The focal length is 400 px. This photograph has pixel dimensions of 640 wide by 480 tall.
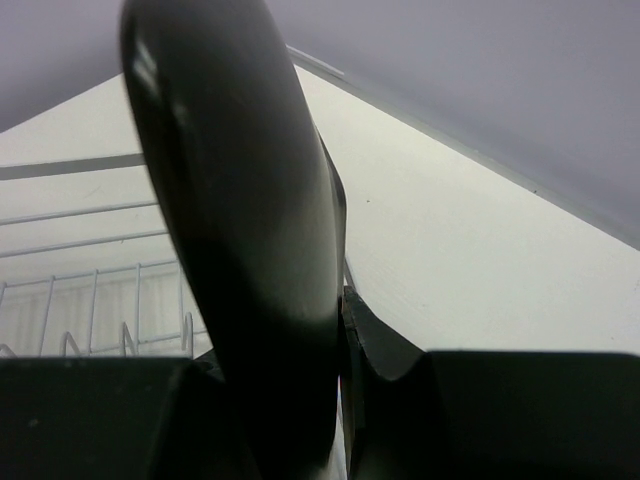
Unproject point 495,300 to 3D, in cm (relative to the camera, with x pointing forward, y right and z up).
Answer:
(32.6, 14.9, -5.2)

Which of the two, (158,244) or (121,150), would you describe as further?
(121,150)

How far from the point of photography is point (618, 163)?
0.376 metres

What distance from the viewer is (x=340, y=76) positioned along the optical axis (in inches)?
19.80

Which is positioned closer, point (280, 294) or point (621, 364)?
point (621, 364)

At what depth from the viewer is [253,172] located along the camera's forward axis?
64 millimetres

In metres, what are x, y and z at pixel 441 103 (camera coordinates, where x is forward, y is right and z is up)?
(0.453, 0.144, 0.156)

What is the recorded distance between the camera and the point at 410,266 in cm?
33.9

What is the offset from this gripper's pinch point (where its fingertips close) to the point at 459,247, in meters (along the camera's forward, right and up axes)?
(0.206, 0.129, 0.013)

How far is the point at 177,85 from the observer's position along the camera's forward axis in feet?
0.159

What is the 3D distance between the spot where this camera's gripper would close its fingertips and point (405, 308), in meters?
0.185

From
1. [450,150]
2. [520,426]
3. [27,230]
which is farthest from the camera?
[450,150]

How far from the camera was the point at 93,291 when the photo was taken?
0.963ft

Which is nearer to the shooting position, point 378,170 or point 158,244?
point 158,244

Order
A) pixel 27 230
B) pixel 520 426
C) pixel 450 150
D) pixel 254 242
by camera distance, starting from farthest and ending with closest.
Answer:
pixel 450 150, pixel 27 230, pixel 254 242, pixel 520 426

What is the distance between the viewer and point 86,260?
0.314 metres

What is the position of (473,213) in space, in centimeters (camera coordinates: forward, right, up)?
(38.0, 15.2, 2.4)

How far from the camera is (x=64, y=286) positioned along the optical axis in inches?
11.77

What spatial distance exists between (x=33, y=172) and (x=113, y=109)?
236mm

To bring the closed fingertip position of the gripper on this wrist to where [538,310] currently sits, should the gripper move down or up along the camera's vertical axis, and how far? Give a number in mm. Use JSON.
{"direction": "down", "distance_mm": 39}

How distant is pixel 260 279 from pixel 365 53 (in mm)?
473

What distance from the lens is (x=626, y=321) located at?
32.6cm

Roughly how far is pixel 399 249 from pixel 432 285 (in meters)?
0.042

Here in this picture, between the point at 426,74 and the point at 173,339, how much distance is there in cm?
37.8

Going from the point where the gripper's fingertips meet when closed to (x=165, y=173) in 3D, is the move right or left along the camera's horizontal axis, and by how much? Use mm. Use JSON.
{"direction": "left", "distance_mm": 19}

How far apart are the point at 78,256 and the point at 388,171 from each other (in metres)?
0.291

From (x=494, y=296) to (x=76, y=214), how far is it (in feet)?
1.192
